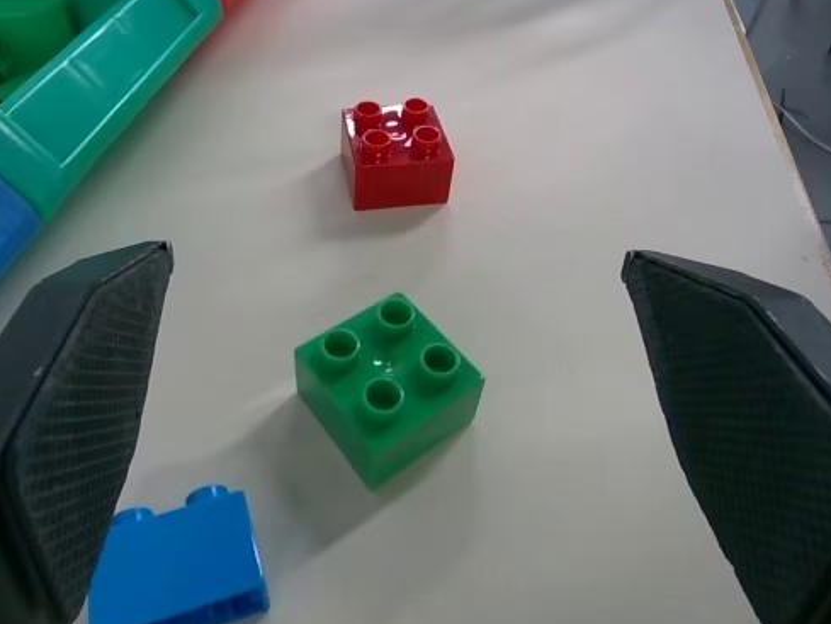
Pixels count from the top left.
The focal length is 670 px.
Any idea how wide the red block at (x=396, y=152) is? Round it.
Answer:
0.03 meters
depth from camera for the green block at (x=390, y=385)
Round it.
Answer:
0.14 meters
